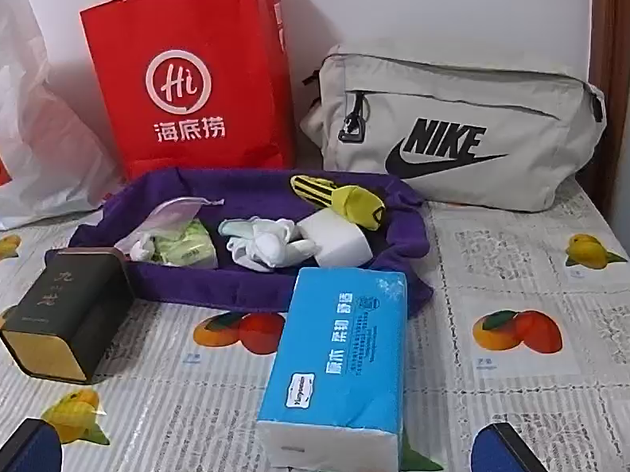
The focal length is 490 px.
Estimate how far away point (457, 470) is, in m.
0.296
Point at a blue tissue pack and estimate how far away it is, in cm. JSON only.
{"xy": [335, 366], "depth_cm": 30.9}
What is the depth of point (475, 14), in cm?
57.1
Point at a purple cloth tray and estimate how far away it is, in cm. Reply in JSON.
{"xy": [250, 289], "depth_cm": 43.9}
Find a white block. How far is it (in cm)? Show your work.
Position in the image: (333, 237)
Opposite edges: (313, 252), (358, 228)
Size in the image = √((358 - 313)² + (252 - 228)²) = 51 px
Physical size ≈ 4.7 cm
Distance = focal length × physical size / size in the image = 490 × 4.7 / 51 = 45.2 cm
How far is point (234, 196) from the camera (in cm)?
61.1
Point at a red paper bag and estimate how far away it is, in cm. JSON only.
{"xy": [190, 79], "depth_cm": 54.8}
